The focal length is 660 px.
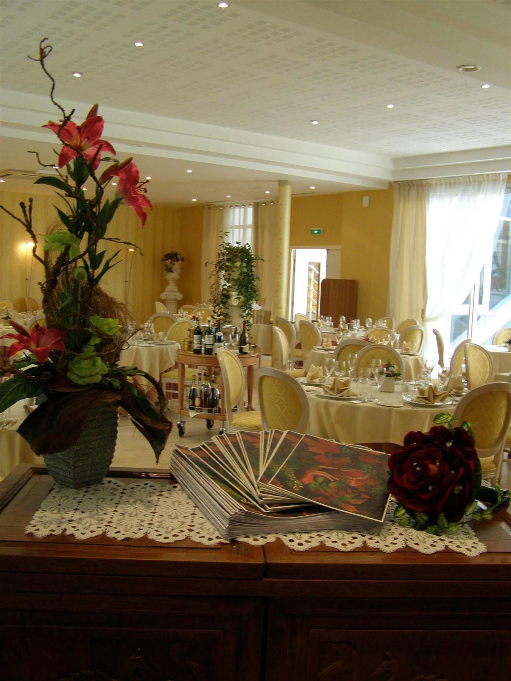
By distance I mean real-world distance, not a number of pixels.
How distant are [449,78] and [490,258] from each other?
4.89 metres

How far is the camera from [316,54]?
20.5ft

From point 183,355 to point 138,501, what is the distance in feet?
17.4

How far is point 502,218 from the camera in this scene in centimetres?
1091

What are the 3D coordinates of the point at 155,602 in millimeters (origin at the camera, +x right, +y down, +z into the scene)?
(-157, 412, 1031)

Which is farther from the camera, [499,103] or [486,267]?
[486,267]

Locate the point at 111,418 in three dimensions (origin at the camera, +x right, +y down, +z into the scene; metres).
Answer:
(-0.29, 0.16, 1.34)

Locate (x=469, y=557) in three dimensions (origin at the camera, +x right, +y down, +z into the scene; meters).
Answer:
(0.36, 0.36, 1.09)

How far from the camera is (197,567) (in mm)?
1025

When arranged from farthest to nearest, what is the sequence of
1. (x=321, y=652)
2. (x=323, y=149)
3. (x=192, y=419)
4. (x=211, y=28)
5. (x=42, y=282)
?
(x=323, y=149)
(x=192, y=419)
(x=211, y=28)
(x=42, y=282)
(x=321, y=652)

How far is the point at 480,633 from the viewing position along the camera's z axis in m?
1.07

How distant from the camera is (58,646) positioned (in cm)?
103

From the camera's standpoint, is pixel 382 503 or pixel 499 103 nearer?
pixel 382 503

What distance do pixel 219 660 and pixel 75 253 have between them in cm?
76

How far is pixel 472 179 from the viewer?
36.0ft

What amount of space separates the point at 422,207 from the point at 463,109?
3.74 meters

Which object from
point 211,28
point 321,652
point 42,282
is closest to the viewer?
point 321,652

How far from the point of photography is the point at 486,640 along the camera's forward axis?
3.53 ft

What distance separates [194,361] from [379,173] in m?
6.74

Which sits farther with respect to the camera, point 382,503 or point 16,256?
point 16,256

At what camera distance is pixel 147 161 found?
10492 mm

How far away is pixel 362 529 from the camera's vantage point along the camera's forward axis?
1.18 metres

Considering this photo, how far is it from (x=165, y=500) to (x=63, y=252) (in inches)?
20.6
